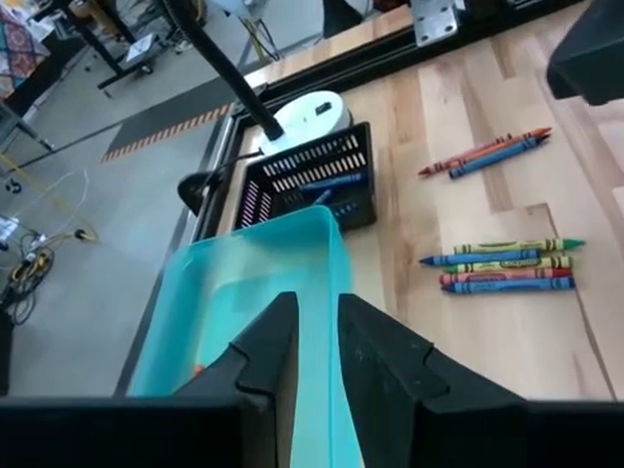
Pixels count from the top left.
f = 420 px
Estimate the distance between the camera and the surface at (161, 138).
Around 2.89 m
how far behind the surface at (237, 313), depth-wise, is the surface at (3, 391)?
Around 1.48 m
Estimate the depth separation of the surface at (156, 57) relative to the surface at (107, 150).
Around 0.80 m
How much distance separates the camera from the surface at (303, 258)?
Around 0.44 m
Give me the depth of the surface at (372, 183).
Around 0.40 m
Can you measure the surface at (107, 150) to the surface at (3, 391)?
Around 1.96 m
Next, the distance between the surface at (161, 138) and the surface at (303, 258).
Around 2.76 m
